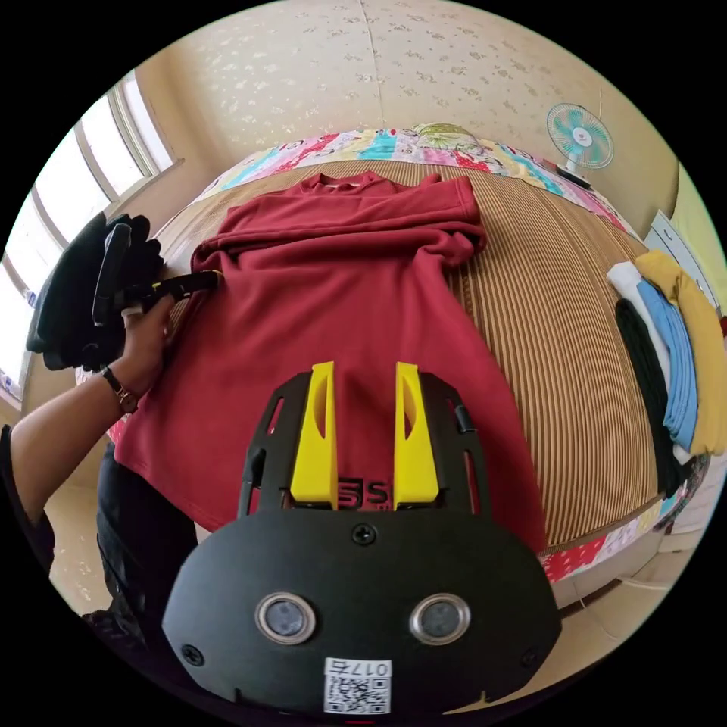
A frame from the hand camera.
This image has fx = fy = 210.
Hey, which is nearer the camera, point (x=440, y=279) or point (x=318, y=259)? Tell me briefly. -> Point (x=440, y=279), it seems.
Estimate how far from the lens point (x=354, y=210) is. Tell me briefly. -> 29.5 cm.
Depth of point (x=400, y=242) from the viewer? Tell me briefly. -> 25.2 cm from the camera.
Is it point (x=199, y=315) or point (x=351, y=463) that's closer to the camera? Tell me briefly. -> Point (x=351, y=463) sits closer.
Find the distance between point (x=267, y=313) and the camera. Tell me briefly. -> Roughly 24.0 cm.
